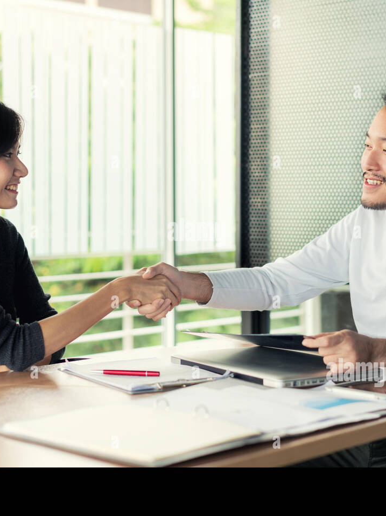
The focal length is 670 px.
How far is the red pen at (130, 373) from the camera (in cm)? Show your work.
Edge pixels: (92, 372), (159, 374)
Physical span across the line of sight ~ 13.3 cm
Span in the image = sqrt((159 - 92)**2 + (374 - 372)**2) = 67 px
Distance from the camera = focal length * physical span / span in the image = 670 * 13.3 / 67 = 133.0 cm
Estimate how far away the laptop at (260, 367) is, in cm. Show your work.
Edge pixels: (172, 356), (326, 378)
Physical span across the line of sight ~ 31.8 cm
Span in the image = sqrt((326 - 172)**2 + (378 - 356)**2) = 156 px
Distance from the camera = focal length * physical span / span in the image = 670 * 31.8 / 156 = 136.6 cm
